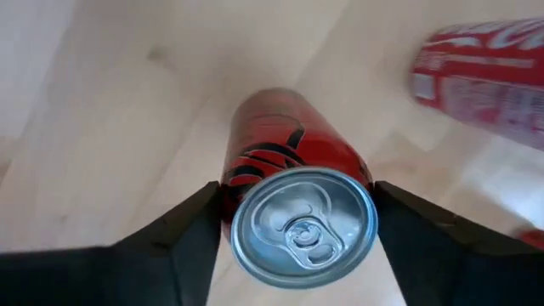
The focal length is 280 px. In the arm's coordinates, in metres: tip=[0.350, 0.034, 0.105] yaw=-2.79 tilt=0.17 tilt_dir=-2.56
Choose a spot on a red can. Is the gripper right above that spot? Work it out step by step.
Red can: at (292, 184)
Going straight down, the gripper lands at: (297, 199)
Gap right in the picture ~ -0.005 m
Gap up in the picture ~ 0.013 m
Picture right, in the arm's axes = (cos(yaw), sin(yaw)) = (cos(-2.79), sin(-2.79)) = (-0.939, -0.344)
Picture up, in the arm's axes = (-sin(yaw), cos(yaw)) = (0.344, -0.939)
Move = gap right * picture right + gap up * picture up = -0.005 * (-0.939, -0.344) + 0.013 * (0.344, -0.939) = (0.009, -0.010) m
Goal = tip + move = (0.350, 0.034) + (0.009, -0.010) = (0.359, 0.024) m
Distance to move = sqrt(0.009**2 + (-0.010)**2) = 0.013 m
Lined up (within 0.02 m)? 0.013 < 0.02, so yes
